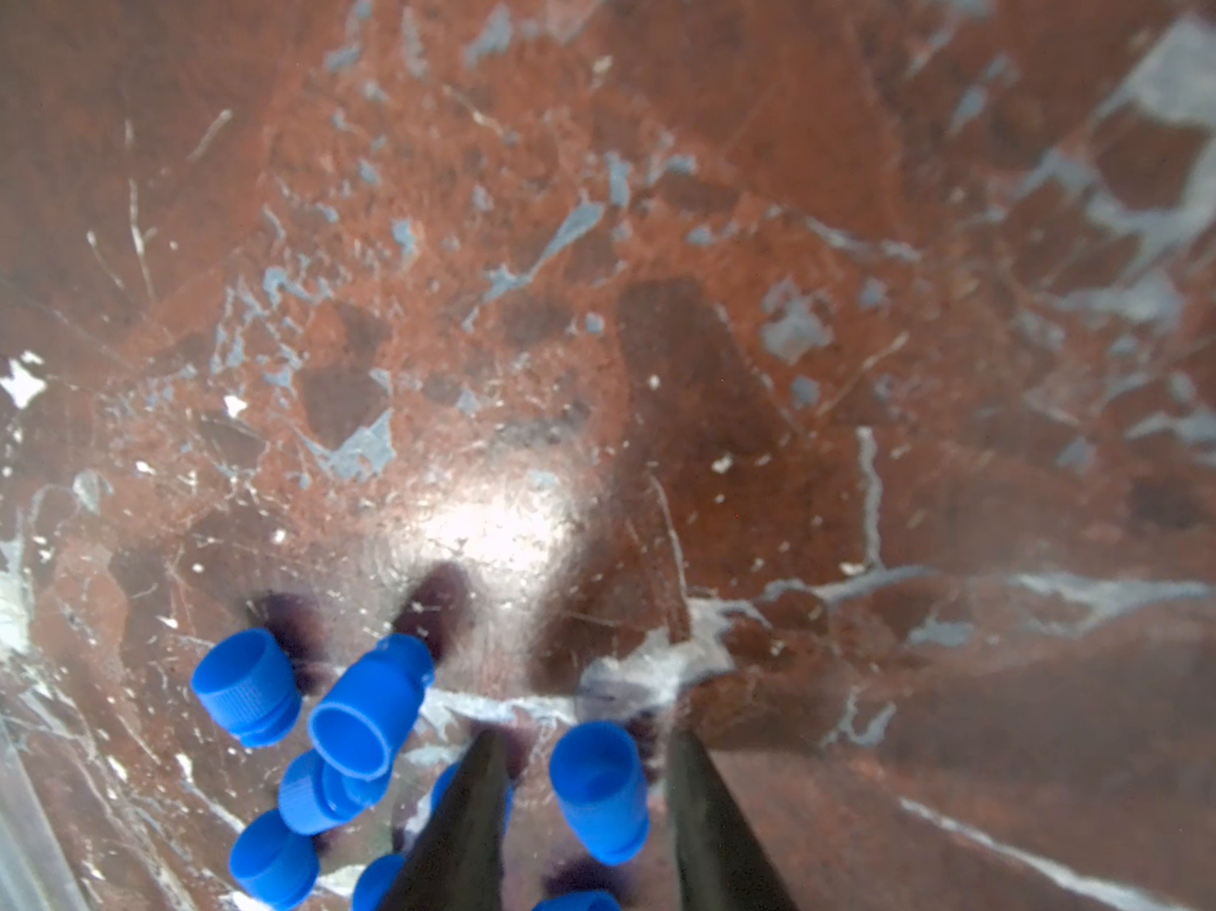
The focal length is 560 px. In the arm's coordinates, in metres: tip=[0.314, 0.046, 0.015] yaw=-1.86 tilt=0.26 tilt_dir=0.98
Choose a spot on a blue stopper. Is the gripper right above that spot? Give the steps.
Blue stopper: pixel (596, 767)
Where the gripper would land: (584, 753)
Gap right in the picture ≈ 0.002 m
Gap up in the picture ≈ -0.001 m
Picture right, in the arm's axes = (cos(yaw), sin(yaw)) = (cos(-1.86), sin(-1.86)) = (-0.285, -0.958)
Picture up, in the arm's axes = (-sin(yaw), cos(yaw)) = (0.958, -0.285)
Move = gap right * picture right + gap up * picture up = 0.002 * (-0.285, -0.958) + (-0.001) * (0.958, -0.285) = (-0.002, -0.002) m
Target = tip + move = (0.314, 0.046) + (-0.002, -0.002) = (0.312, 0.044) m
Length of the move = sqrt((-0.002)^2 + (-0.002)^2) = 0.003 m
Lined up (within 0.02 m)? 0.003 < 0.02, so yes
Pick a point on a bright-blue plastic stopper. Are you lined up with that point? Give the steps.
Bright-blue plastic stopper: pixel (245, 685)
Where the gripper would land: (584, 753)
Gap right in the picture ≈ -0.067 m
Gap up in the picture ≈ 0.000 m
Picture right, in the arm's axes = (cos(yaw), sin(yaw)) = (cos(-1.86), sin(-1.86)) = (-0.285, -0.958)
Picture up, in the arm's axes = (-sin(yaw), cos(yaw)) = (0.958, -0.285)
Move = gap right * picture right + gap up * picture up = -0.067 * (-0.285, -0.958) + 0.000 * (0.958, -0.285) = (0.019, 0.064) m
Target = tip + move = (0.314, 0.046) + (0.019, 0.064) = (0.333, 0.110) m
Length of the move = sqrt(0.019^2 + 0.064^2) = 0.067 m
Lined up (within 0.02 m)? 0.067 >= 0.02, so no
